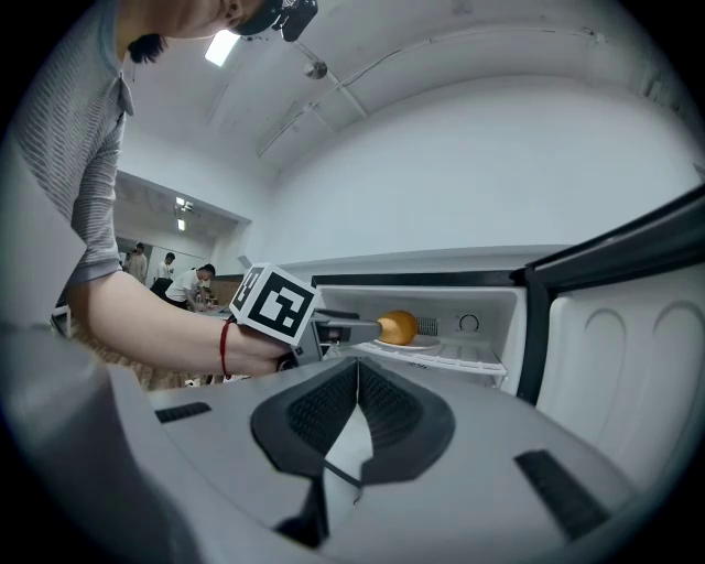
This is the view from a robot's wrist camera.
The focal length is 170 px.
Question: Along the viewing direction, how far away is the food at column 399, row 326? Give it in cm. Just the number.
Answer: 29.6

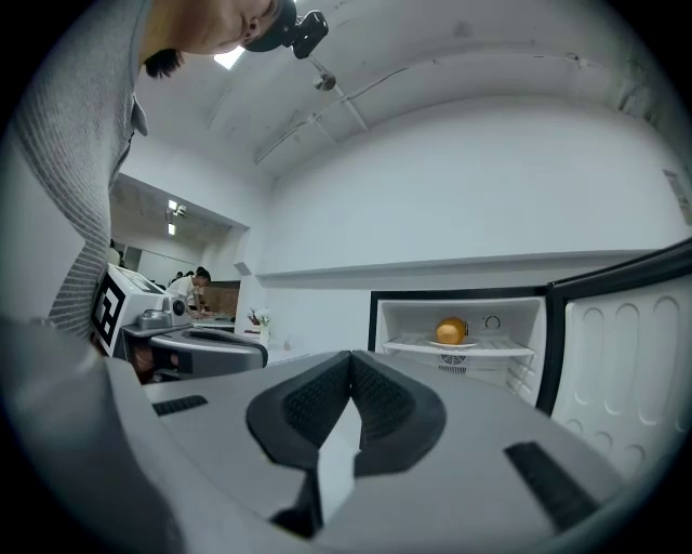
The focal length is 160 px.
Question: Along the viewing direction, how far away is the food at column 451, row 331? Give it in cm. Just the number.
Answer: 33.2

